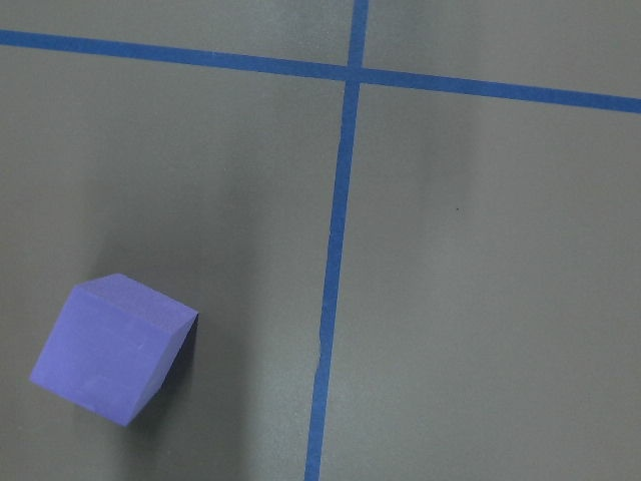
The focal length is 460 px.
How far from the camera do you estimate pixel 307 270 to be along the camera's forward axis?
318 millimetres

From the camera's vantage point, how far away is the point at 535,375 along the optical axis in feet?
1.069

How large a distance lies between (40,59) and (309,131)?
7.32 inches

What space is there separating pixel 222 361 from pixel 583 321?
254 mm

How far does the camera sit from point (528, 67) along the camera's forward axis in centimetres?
31.6

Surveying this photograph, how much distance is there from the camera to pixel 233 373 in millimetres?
320

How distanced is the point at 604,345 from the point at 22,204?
0.414 metres

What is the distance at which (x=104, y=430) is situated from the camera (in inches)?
12.59

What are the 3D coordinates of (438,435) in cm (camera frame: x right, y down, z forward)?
(8.3, 13.9, 32.6)

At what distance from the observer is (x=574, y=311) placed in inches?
12.77

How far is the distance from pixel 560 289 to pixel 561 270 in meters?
0.013

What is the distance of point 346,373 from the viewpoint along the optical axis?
0.322 m

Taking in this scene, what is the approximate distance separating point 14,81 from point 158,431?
0.257m

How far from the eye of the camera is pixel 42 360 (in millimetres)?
251

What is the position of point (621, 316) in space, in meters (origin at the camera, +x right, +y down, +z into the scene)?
(0.212, 0.055, 0.325)

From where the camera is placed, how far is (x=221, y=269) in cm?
31.7

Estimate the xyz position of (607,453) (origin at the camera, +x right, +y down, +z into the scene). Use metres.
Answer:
(0.206, 0.154, 0.330)

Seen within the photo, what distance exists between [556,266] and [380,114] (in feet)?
0.531
